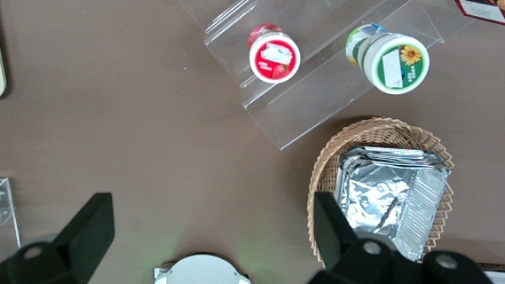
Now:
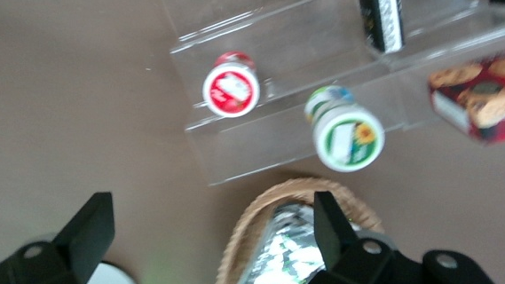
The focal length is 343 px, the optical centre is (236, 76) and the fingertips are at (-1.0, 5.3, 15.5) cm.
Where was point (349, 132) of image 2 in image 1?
[396, 58]
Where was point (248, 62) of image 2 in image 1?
[279, 29]
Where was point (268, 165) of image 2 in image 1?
[326, 116]
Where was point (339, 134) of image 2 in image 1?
[387, 63]
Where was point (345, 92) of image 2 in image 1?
[377, 26]
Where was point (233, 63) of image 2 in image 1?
[268, 33]
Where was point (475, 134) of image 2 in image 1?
out of view
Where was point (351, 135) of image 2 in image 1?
[399, 59]
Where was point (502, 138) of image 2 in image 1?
out of view
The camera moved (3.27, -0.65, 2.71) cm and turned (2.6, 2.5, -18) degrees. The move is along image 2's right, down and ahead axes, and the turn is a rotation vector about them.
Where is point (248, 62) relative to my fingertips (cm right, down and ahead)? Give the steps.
In image 1: (279, 29)
Lens distortion: small
With the camera's turn undone = (279, 29) rotated by (-2.6, -2.5, 18) degrees = (274, 58)
Disparity in x = 274 − 248 = 26 px
Pixels from centre = 274 − 236 = 38 px
Depth = (focal length × move right − pixels from centre × move ahead) ÷ disparity = (343 × 3.27 − 38 × 2.71) ÷ 26 = (1121.61 − 102.98) ÷ 26 = 1018.63 ÷ 26 = 39.2 cm
Right of the camera = (x − centre x) × depth ÷ focal length = (248 − 236) × 39.2 ÷ 343 = 1.4 cm
Down from the camera = (y − centre y) × depth ÷ focal length = (62 − 76) × 39.2 ÷ 343 = -1.6 cm
Offset = (right, down, depth) − fingertips = (1.4, -1.6, 39.2) − (-1.0, 5.3, 15.5) = (2.4, -6.9, 23.7) cm
Would the fingertips close on that exact spot? no
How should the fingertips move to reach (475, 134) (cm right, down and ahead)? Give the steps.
In image 1: out of view, so can't triangulate
Depth ≈ 29.3 cm
Right of the camera ≈ 20.6 cm
Down from the camera ≈ 5.0 cm
Offset = (right, down, depth) − fingertips = (20.6, 5.0, 29.3) − (-1.0, 5.3, 15.5) = (21.6, -0.3, 13.8) cm
Would the fingertips close on that exact spot? no
